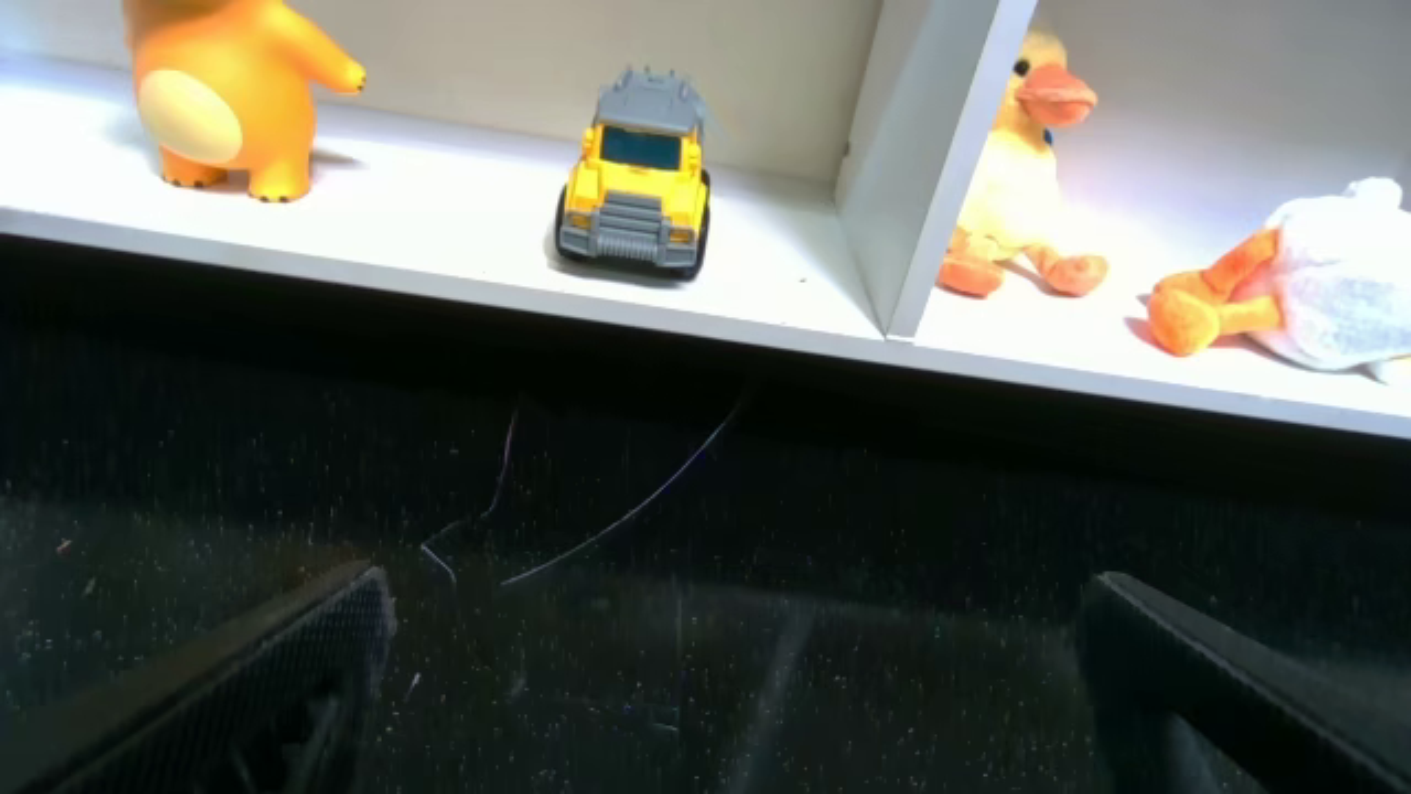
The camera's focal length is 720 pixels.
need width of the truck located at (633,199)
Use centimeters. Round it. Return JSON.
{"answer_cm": 5}

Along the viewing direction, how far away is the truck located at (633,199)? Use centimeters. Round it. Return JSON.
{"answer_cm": 28}

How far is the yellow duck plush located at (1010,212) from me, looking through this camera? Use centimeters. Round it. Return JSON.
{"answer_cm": 34}

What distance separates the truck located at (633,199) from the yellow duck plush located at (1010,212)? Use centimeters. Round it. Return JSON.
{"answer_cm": 19}

